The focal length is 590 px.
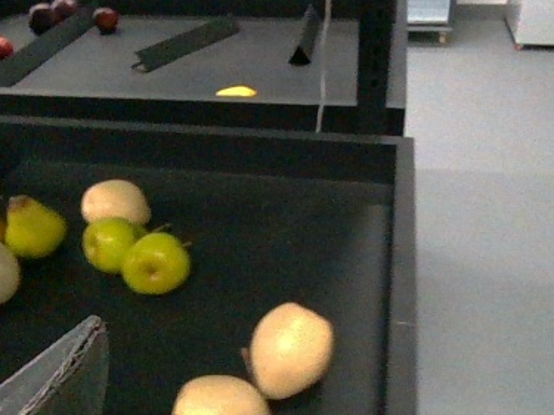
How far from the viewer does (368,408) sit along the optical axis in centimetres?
56.5

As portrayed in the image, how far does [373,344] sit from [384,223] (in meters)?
0.23

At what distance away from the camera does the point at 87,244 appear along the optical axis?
75.0 cm

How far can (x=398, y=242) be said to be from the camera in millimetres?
719

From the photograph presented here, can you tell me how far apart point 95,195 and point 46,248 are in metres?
0.09

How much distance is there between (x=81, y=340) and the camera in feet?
0.30

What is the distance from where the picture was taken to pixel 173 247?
728 millimetres

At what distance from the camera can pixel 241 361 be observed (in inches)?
24.95

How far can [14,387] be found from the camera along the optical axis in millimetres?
81

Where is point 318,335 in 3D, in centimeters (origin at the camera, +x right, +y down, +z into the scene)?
(4.1, 12.7, 58.1)

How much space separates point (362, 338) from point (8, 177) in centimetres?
67.8

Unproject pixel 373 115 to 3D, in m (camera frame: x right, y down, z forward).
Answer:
(0.168, -0.160, 1.023)

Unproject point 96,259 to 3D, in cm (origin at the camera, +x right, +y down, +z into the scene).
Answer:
(-22.4, 6.5, 74.2)

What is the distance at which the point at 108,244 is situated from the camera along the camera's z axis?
2.422ft

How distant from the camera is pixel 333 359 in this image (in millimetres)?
624

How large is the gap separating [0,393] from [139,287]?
649mm
